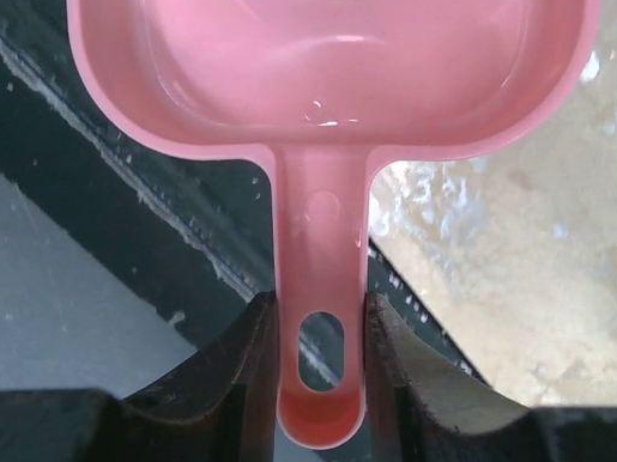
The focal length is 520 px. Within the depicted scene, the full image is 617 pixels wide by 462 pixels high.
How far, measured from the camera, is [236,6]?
0.514ft

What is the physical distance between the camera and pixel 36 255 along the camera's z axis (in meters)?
0.25

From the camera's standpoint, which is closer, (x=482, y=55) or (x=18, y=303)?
(x=482, y=55)

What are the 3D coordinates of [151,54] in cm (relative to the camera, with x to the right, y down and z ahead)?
(-4.8, -5.4, 16.2)

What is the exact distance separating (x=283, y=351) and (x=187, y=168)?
11.3 cm

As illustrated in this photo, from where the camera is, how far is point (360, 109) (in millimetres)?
160

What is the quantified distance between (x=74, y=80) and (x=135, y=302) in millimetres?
110

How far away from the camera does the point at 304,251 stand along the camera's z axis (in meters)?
0.14

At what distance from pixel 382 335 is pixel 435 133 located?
6.5cm

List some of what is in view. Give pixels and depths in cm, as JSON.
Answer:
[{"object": "pink dustpan", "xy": [337, 54], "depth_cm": 15.8}]

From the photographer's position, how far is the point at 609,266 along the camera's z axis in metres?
0.23

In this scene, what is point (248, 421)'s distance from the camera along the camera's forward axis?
7.8 cm

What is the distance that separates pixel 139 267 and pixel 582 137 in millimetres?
202

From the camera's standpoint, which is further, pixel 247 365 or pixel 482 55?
pixel 482 55

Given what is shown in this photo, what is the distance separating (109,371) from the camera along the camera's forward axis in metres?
0.29

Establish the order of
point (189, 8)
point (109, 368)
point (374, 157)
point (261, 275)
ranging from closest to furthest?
1. point (374, 157)
2. point (189, 8)
3. point (261, 275)
4. point (109, 368)

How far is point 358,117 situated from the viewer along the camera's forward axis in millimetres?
160

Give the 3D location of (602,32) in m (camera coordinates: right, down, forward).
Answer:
(0.103, -0.069, 0.178)
